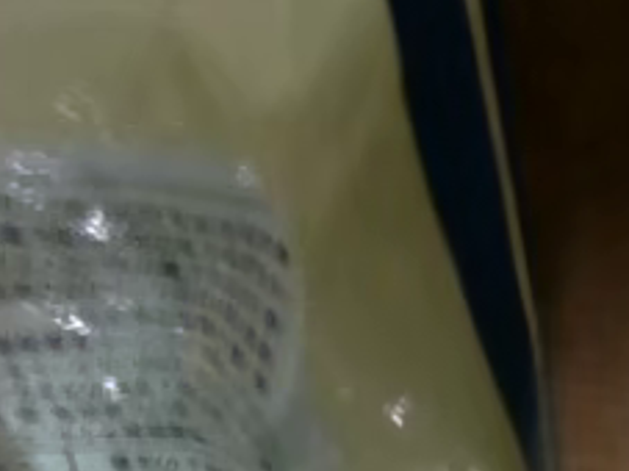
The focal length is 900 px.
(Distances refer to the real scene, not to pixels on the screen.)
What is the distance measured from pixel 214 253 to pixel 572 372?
43 millimetres

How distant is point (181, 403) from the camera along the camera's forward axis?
0.273ft

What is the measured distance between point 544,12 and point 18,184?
4.7 cm

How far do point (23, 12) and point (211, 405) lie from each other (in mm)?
35

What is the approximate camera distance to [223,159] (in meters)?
0.069

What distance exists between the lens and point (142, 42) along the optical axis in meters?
0.070

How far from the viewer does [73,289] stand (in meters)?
0.081

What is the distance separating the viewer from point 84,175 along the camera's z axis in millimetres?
76

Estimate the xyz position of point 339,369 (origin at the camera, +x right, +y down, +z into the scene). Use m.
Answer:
(0.002, 0.010, 0.070)

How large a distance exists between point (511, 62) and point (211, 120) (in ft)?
0.104

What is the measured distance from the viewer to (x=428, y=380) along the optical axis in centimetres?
7.0

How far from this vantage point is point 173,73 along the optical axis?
6.9 centimetres

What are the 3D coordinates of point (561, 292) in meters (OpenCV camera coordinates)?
(0.026, 0.006, 0.092)

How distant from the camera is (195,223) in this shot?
7.3cm

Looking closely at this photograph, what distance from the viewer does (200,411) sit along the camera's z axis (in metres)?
0.083

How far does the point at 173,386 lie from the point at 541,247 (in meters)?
0.038

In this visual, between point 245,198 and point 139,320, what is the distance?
0.69 inches

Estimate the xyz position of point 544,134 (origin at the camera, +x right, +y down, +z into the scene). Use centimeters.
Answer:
(2.2, -1.0, 8.6)
